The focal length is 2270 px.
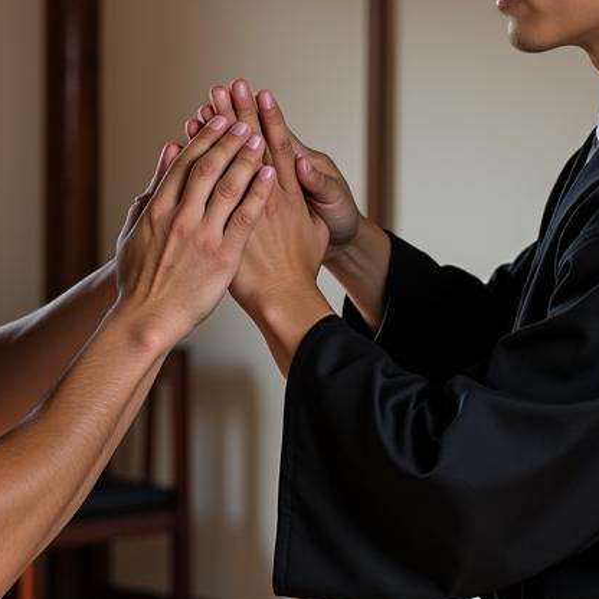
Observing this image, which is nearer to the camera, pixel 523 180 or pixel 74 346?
pixel 74 346

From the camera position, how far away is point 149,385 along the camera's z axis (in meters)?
2.07

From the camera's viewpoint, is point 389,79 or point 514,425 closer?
point 514,425

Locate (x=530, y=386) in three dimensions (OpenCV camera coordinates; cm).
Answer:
(20, 7, 196)

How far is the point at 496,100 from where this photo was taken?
5665 millimetres

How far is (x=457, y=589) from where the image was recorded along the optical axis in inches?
78.0

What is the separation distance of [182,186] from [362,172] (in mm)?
3805

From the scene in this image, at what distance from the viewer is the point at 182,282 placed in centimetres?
208

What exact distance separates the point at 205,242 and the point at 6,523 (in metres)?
0.37

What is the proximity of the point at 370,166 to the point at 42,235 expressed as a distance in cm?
112

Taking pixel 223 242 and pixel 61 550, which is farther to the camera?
pixel 61 550

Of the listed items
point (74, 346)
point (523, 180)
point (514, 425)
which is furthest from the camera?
point (523, 180)

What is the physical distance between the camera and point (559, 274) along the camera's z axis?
2.05 m

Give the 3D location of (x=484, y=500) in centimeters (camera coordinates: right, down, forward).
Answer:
(16, 17, 194)

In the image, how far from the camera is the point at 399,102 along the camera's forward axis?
5.87 metres

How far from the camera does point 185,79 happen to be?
6336 mm

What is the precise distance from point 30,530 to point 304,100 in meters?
4.24

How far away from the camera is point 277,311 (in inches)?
84.6

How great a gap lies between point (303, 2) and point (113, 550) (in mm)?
1690

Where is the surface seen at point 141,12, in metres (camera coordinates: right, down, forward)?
(-0.45, -0.82, 6.43)

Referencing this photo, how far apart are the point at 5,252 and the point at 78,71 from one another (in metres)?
0.56

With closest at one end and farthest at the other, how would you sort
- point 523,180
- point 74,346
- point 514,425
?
point 514,425
point 74,346
point 523,180

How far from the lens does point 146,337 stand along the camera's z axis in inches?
79.6
